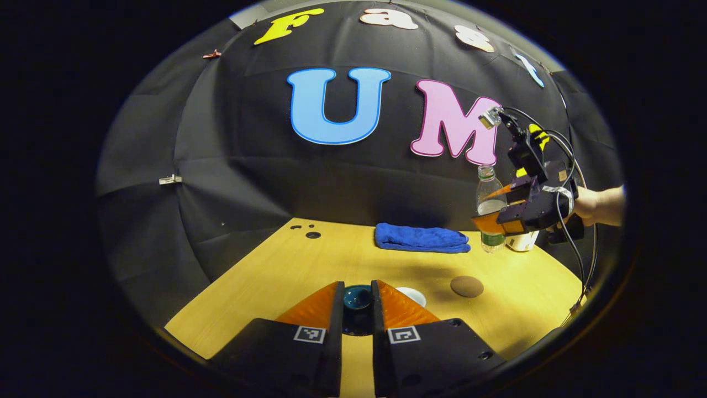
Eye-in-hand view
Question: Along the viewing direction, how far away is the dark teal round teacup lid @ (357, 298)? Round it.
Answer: Around 11 centimetres

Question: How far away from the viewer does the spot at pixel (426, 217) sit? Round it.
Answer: Around 68 centimetres

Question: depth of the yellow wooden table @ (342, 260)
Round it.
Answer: Around 50 centimetres

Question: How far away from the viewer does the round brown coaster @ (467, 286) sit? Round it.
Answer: Around 35 centimetres

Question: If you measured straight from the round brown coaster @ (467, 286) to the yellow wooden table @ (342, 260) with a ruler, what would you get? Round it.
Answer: Around 36 centimetres

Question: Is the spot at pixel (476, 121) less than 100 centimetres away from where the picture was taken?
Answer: Yes

